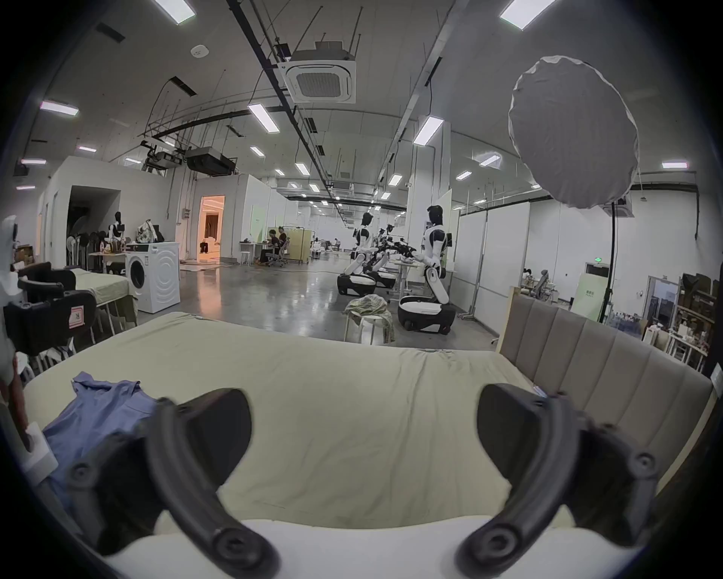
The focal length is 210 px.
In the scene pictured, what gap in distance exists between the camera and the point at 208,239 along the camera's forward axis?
6.416 m

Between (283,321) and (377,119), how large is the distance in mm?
6518

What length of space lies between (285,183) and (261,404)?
9.073m

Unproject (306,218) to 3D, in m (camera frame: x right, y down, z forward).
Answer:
(-2.130, -2.753, 7.854)

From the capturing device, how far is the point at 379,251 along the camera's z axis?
12.640 ft

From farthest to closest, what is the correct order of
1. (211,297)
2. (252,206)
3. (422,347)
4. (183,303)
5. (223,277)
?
1. (252,206)
2. (223,277)
3. (211,297)
4. (183,303)
5. (422,347)

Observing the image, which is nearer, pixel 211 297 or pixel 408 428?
pixel 408 428

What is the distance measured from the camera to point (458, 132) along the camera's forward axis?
17.237 feet

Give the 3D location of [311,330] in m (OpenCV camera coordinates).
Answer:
(-0.560, 0.456, 2.330)

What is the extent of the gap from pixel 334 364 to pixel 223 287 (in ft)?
12.321

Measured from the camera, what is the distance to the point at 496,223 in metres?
2.641

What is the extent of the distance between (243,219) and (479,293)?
692.5cm

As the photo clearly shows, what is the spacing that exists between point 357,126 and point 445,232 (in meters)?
5.958

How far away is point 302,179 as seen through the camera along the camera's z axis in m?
7.776

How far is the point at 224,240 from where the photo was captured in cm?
619.6

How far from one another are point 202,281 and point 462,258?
530.1cm

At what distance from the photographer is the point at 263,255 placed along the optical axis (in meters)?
6.669

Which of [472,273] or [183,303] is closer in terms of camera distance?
[183,303]

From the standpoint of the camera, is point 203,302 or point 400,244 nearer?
point 400,244

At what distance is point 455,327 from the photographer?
278.8 centimetres

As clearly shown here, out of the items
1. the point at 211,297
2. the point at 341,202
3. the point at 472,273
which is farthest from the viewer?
the point at 341,202

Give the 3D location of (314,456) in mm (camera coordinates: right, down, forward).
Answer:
(-106, 377, 383)

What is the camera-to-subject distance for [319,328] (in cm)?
242.9
